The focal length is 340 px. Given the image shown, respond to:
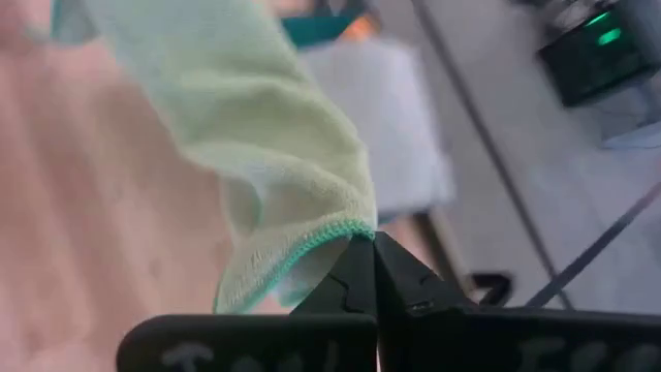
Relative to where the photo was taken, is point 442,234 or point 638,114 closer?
point 442,234

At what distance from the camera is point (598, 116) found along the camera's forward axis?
7.930 feet

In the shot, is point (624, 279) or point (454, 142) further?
point (624, 279)

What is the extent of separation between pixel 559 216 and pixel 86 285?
2.30m

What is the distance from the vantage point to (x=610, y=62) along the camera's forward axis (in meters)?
2.03

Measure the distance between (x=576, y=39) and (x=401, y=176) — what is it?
2.53 m

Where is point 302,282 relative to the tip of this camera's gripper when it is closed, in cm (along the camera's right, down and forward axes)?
(-2.1, 1.3, 0.3)

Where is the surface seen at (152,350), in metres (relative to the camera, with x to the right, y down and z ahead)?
(-0.019, 0.018, 0.036)

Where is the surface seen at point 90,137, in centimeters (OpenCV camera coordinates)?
(-23.0, -4.8, 31.5)

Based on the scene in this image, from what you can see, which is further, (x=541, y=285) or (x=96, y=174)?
(x=541, y=285)

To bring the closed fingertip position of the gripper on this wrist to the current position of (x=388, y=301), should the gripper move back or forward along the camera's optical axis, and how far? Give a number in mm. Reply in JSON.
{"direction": "back", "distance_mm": 33}

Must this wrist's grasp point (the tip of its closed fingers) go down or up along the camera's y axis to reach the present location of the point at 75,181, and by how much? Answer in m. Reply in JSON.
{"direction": "up", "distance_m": 0.025}

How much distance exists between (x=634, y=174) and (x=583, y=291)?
124.5 cm

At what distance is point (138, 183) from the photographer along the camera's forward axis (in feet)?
1.06

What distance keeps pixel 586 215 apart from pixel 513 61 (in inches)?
43.06

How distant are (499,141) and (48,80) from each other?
2.05 meters

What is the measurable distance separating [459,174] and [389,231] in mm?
1428

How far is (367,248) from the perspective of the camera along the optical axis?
0.09 m

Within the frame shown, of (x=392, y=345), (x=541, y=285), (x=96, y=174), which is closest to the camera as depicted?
(x=392, y=345)

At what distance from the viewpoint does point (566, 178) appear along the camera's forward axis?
82.70 inches

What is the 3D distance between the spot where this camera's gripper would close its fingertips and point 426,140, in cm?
27.0

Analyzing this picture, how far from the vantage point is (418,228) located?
44.6 centimetres

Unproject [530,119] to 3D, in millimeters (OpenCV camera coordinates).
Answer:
(1261, -439, 2111)

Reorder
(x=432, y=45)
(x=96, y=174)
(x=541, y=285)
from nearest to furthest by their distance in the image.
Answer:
(x=96, y=174) → (x=541, y=285) → (x=432, y=45)

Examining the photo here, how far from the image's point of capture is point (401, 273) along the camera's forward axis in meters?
0.07

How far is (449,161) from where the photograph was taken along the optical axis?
172.6 centimetres

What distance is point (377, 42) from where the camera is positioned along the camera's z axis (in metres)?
0.38
